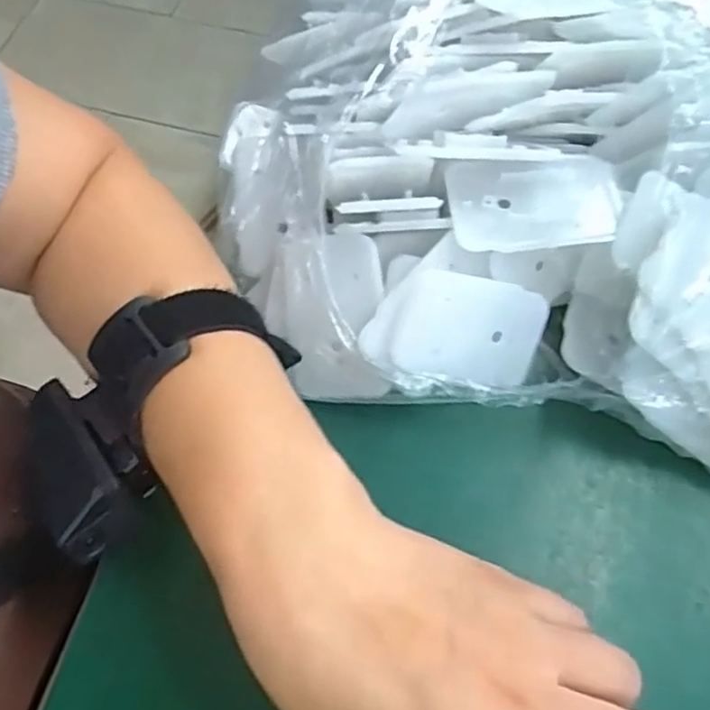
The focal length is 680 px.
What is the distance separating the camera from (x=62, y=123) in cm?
26.1

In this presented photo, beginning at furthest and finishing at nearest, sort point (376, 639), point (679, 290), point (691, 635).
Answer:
point (691, 635) > point (679, 290) > point (376, 639)

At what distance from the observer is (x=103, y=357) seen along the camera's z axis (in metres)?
0.248

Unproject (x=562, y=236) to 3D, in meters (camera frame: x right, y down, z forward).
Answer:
(0.083, -0.048, 0.275)

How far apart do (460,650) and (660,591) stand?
0.112m

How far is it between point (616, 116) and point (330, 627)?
22.4cm

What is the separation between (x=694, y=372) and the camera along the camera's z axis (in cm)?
26.2

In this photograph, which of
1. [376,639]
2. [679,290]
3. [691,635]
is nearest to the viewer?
[376,639]

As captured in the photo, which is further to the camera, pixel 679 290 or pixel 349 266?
pixel 349 266

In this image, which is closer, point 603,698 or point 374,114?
point 603,698

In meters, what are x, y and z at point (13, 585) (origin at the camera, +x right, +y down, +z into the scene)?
(-0.145, 0.096, 0.299)

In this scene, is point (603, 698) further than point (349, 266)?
No

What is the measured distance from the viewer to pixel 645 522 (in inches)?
11.30

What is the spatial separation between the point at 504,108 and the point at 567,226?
0.178ft

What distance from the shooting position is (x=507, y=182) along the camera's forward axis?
0.279 m

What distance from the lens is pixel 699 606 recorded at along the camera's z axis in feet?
0.903

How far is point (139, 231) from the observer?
0.890ft

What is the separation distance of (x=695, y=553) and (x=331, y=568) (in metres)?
0.159

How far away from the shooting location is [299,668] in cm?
20.2

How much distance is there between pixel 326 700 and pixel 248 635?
29 millimetres

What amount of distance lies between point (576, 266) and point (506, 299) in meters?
0.032

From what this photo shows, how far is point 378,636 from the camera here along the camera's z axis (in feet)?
0.658

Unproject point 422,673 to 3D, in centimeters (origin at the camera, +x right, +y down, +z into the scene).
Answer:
(1.8, 8.5, 19.9)
